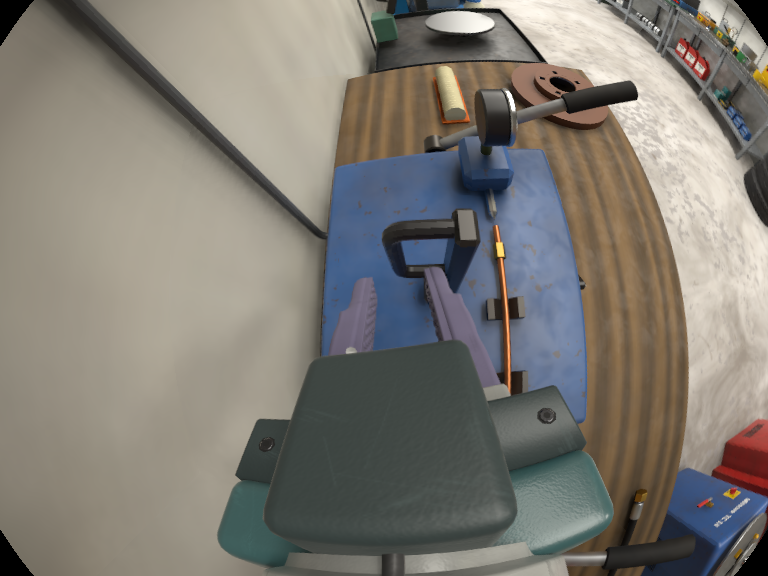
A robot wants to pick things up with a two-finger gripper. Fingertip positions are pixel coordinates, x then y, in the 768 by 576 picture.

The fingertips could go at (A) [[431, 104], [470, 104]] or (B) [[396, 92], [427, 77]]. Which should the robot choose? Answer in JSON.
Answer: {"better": "A", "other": "misses"}

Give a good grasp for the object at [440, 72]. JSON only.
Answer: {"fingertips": [[431, 97], [467, 95]]}

